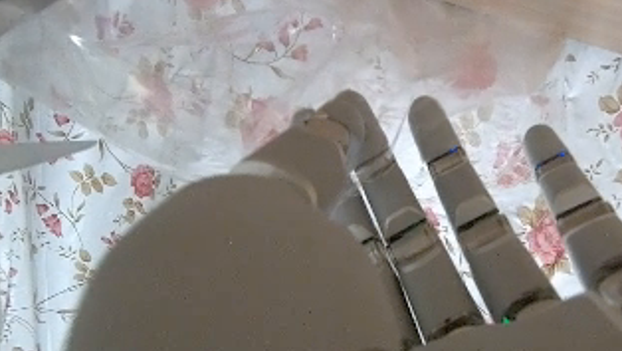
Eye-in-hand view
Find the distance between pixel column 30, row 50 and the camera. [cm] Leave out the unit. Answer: 77.6
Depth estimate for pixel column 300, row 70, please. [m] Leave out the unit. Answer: 0.592
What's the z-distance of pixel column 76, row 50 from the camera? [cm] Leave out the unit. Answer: 73.5
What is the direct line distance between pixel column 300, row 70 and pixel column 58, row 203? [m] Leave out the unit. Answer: 0.485
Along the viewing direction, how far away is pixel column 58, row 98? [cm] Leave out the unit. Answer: 76.4
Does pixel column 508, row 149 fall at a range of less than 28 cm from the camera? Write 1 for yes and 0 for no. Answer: 0
